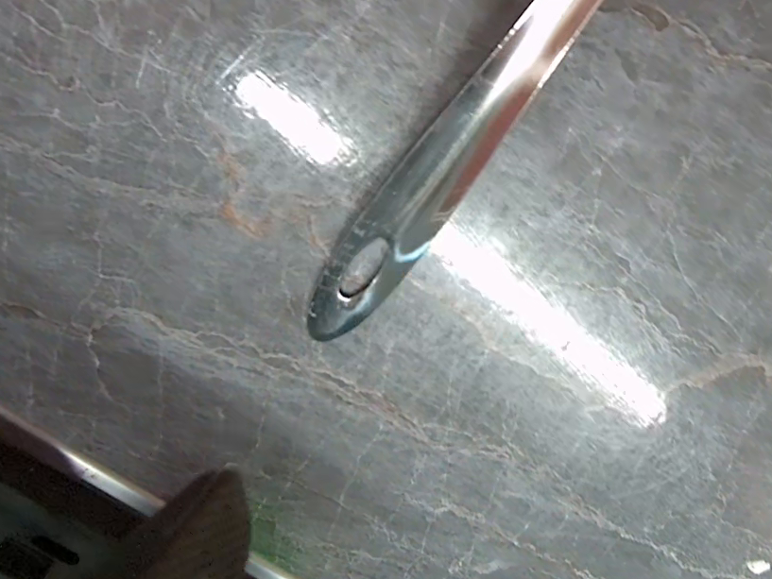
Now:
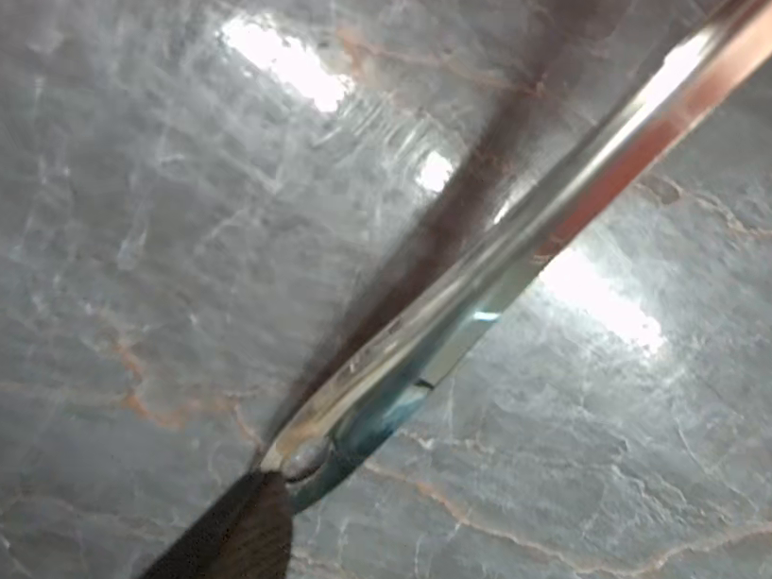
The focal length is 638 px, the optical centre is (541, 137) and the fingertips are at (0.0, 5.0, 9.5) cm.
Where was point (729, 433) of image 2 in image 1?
[715, 256]
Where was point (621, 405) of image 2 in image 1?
[625, 224]
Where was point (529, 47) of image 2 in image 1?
out of view
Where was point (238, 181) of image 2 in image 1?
[337, 1]
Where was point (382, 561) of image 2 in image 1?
[419, 391]
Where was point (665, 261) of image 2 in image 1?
[659, 82]
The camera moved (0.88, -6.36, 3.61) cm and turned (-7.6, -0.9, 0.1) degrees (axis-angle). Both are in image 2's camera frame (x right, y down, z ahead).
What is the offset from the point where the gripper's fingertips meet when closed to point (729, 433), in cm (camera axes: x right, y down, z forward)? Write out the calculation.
In image 1: (715, 256)
Lens distortion: small
Without the rotation = (715, 256) rotated by (7.6, 0.9, -0.1) degrees = (723, 170)
Disparity in y = 170 - 433 = -263 px
Pixels from centre = 170 - 137 = 33 px
Depth = (focal length * move down - pixels from centre * move ahead) / disparity = (638 * (-6.36) - 33 * 3.61) / (-263) = (-4057.68 - 119.13) / (-263) = -4176.81 / (-263) = 15.9 cm
Right of the camera: about 4.7 cm
Down from the camera: about 6.9 cm
Offset = (right, down, depth) - fingertips = (4.7, 6.9, 15.9) - (0.0, 5.0, 9.5) = (4.7, 1.9, 6.4) cm
Would the fingertips close on that exact spot? no
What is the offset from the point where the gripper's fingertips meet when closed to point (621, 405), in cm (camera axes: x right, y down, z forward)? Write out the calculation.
In image 1: (625, 224)
Lens distortion: small
Without the rotation = (625, 224) rotated by (7.6, 0.9, -0.1) degrees = (634, 139)
Disparity in y = 139 - 405 = -266 px
Pixels from centre = 139 - 137 = 2 px
Depth = (focal length * move down - pixels from centre * move ahead) / disparity = (638 * (-6.36) - 2 * 3.61) / (-266) = (-4057.68 - 7.22) / (-266) = -4064.9 / (-266) = 15.3 cm
Right of the camera: about 1.9 cm
Down from the camera: about 6.0 cm
Offset = (right, down, depth) - fingertips = (1.9, 6.0, 15.3) - (0.0, 5.0, 9.5) = (1.9, 1.0, 5.8) cm
Would the fingertips close on that exact spot? no
